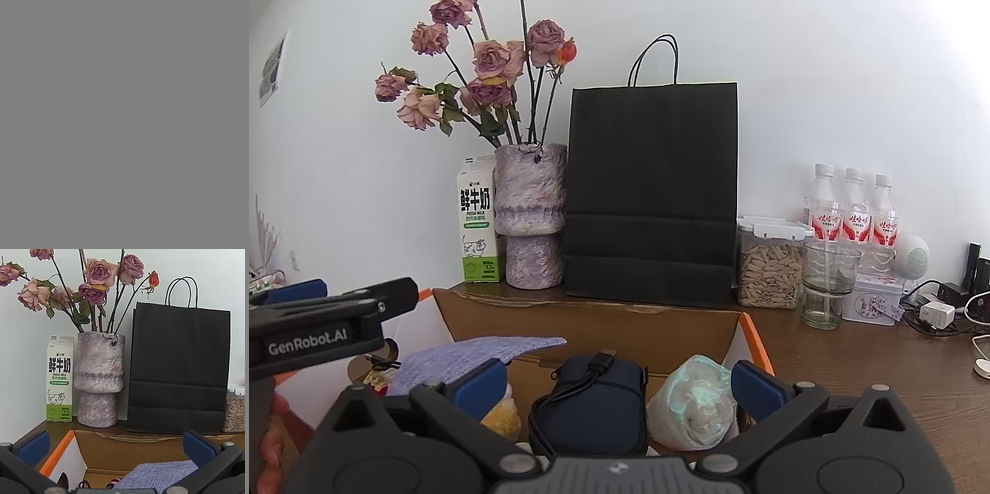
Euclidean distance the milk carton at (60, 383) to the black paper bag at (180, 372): 30.9 cm.
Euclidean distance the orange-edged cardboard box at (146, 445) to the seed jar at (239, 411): 34.8 cm.
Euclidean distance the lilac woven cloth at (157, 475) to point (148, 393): 31.5 cm.
